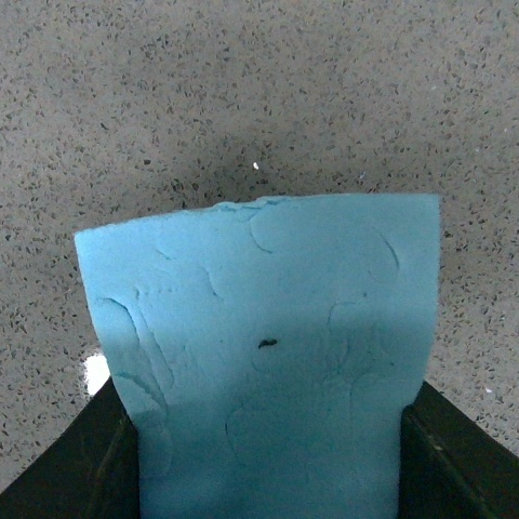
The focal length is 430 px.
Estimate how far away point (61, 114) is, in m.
0.20
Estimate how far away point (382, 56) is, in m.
0.20
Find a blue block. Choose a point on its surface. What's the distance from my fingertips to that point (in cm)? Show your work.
Where the fingertips would meet: at (260, 344), depth ≈ 10.2 cm
Blue block: at (264, 327), depth ≈ 6.9 cm
Ahead = object depth - fingertip depth = 6.9 - 10.2 = -3.3 cm
Right of the fingertips ≈ -0.3 cm
Down from the fingertips ≈ -0.9 cm
Straight-line distance = √(ahead² + right² + down²) = √((-3.3)² + (-0.3)² + (-0.9)²) = 3.4 cm
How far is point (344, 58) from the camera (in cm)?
19.9
